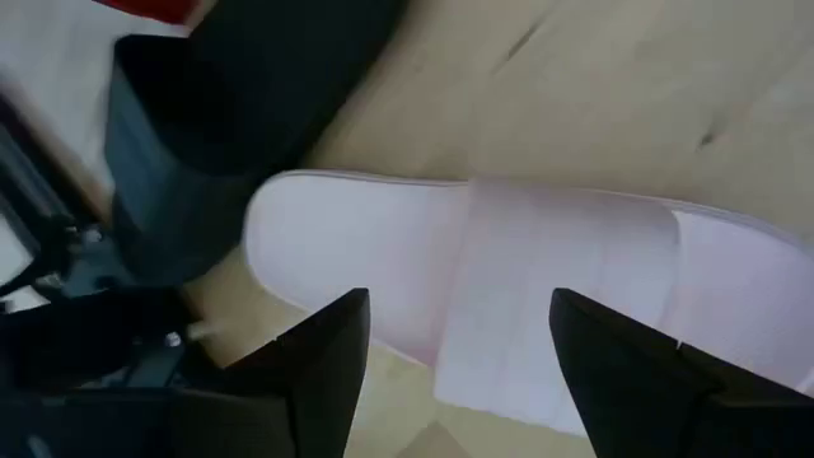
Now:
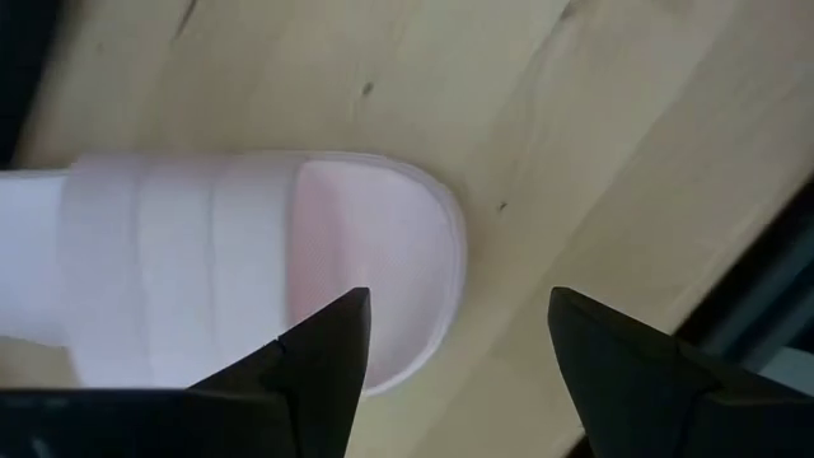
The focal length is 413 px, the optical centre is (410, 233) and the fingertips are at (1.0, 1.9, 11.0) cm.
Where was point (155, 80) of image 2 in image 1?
[471, 104]
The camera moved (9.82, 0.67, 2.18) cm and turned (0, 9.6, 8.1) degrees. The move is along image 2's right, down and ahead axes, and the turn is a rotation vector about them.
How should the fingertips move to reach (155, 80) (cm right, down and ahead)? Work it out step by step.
Match in image 1: (471, 104)
Lens distortion: small
Without the rotation = (471, 104) rotated by (0, -9.6, -8.1) degrees = (383, 102)
Disparity in x = 383 - 155 = 228 px
Pixels from centre = 383 - 410 = -27 px
Depth = (focal length × move right - pixels from centre × move ahead) / disparity = (413 × 9.82 - (-27) × 2.18) / 228 = (4055.66 - (-58.86)) / 228 = 4114.52 / 228 = 18.0 cm
Right of the camera ≈ -11.2 cm
Down from the camera ≈ -6.8 cm
From the fingertips = (right, down, depth) - fingertips = (-11.2, -6.8, 18.0) - (1.0, 1.9, 11.0) = (-12.2, -8.7, 7.0) cm
Between the fingers? no
